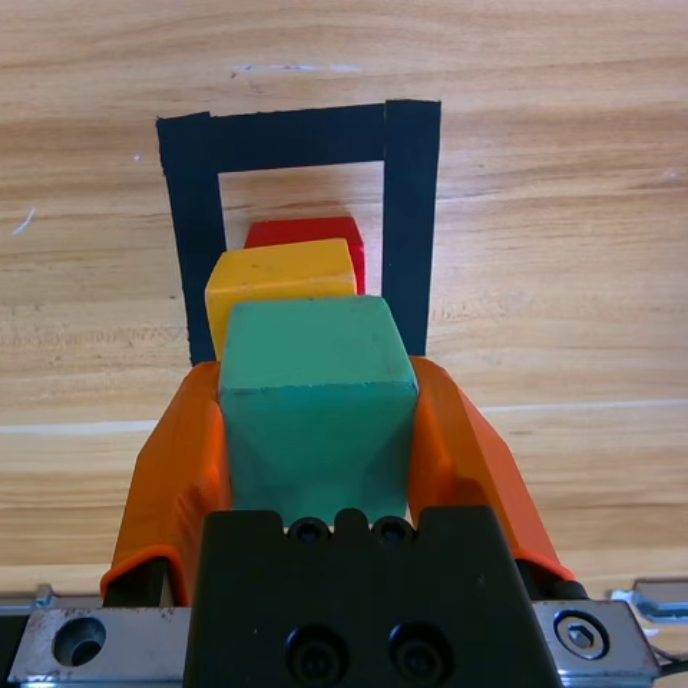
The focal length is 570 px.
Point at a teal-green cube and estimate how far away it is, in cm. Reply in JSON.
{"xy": [316, 379], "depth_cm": 11.7}
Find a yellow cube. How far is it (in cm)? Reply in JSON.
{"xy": [306, 268], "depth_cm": 15.1}
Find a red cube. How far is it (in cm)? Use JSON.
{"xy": [271, 232], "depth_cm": 21.0}
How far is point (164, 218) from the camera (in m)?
0.220
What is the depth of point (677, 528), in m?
0.284
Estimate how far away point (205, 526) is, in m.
0.080
